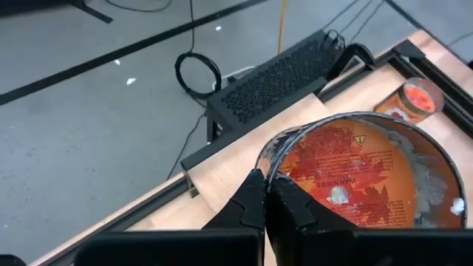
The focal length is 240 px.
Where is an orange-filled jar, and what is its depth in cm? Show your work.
Location: (414, 102)
Opposite edges: (398, 89), (422, 119)
Size in pixels = √((422 - 398)² + (119 - 89)²) = 38 px
Actual size ≈ 6.8 cm
Depth = focal length · actual size / size in pixels = 240 · 6.8 / 38 = 42.9 cm
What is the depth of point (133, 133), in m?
1.310
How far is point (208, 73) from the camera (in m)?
1.507
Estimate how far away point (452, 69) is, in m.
0.577
